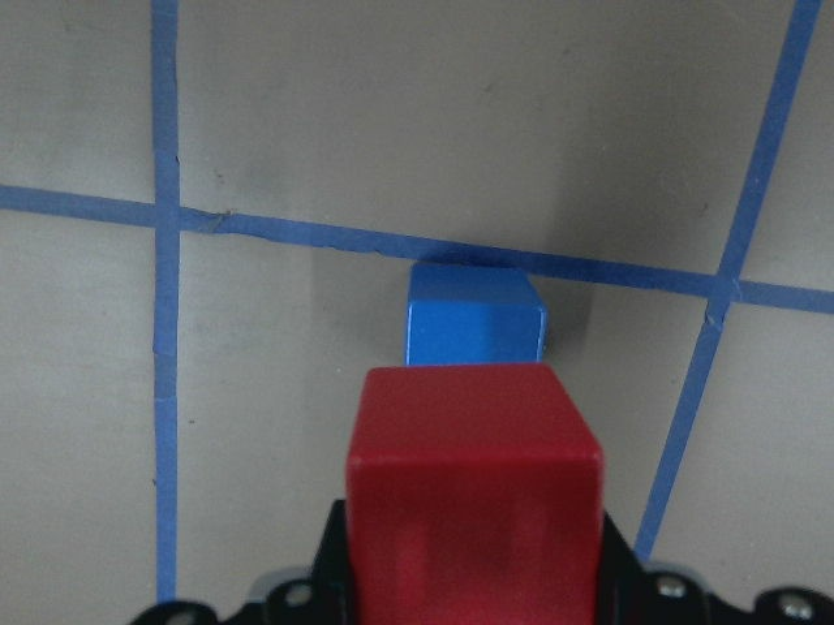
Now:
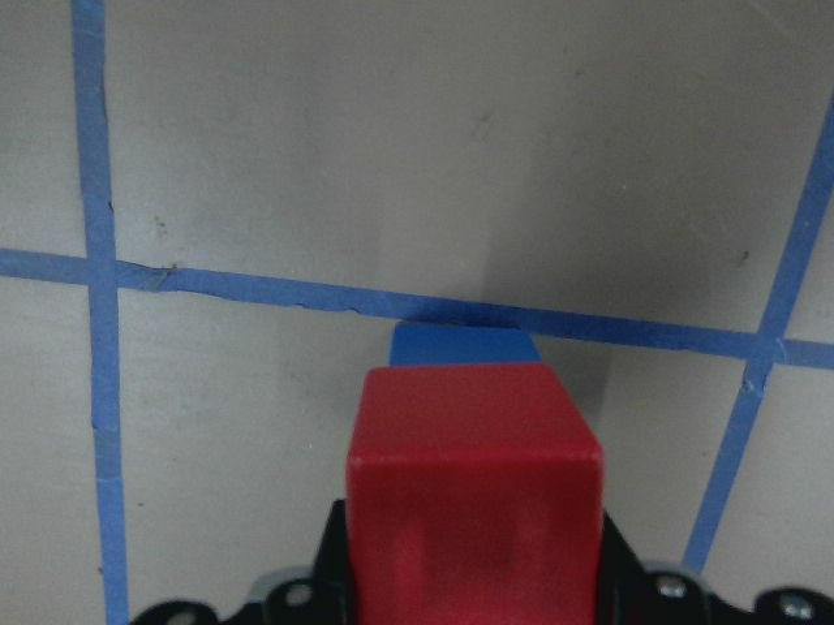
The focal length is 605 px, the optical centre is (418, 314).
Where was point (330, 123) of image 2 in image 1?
[361, 91]
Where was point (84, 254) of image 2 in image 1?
[153, 200]
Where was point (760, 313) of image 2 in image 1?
[719, 257]
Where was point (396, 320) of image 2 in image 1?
[413, 261]
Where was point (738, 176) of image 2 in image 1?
[699, 139]
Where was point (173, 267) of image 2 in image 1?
[228, 213]
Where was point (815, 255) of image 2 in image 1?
[764, 208]
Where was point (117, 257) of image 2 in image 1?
[181, 203]
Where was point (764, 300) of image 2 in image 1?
[722, 246]
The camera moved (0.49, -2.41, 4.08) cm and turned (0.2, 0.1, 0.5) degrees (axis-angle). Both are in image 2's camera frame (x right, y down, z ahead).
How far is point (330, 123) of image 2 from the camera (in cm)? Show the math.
Same point in image 1: (361, 91)
Lens distortion: small
Without the rotation = (361, 91) rotated by (-0.2, -0.1, -0.5) degrees = (358, 94)
Parallax in y = 94 - 123 = -29 px
Pixels from centre = 94 - 314 = -220 px
Depth = (focal length * move down - pixels from centre * move ahead) / parallax = (605 * (-2.41) - (-220) * 4.08) / (-29) = (-1458.05 - (-897.6)) / (-29) = -560.45 / (-29) = 19.3 cm
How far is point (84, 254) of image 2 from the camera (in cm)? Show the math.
Same point in image 1: (153, 200)
Lens distortion: small
Without the rotation = (153, 200) rotated by (-0.2, -0.1, -0.5) degrees = (151, 204)
Parallax in x = 151 - 84 = 67 px
Pixels from centre = 151 - 418 = -267 px
Depth = (focal length * move right - pixels from centre * move ahead) / parallax = (605 * 0.49 - (-267) * 4.08) / 67 = (296.45 - (-1089.36)) / 67 = 1385.81 / 67 = 20.7 cm
